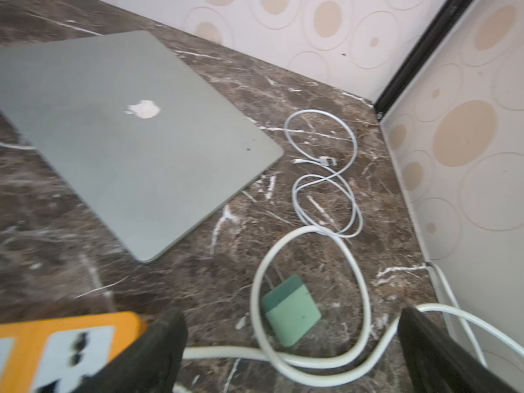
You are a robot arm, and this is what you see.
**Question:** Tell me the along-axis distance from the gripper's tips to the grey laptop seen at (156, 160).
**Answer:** About 0.172 metres, forward only.

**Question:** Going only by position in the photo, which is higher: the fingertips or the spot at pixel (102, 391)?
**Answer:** The fingertips are higher in the photo.

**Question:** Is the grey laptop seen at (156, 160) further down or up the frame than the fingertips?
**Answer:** The grey laptop seen at (156, 160) is further up in the frame.

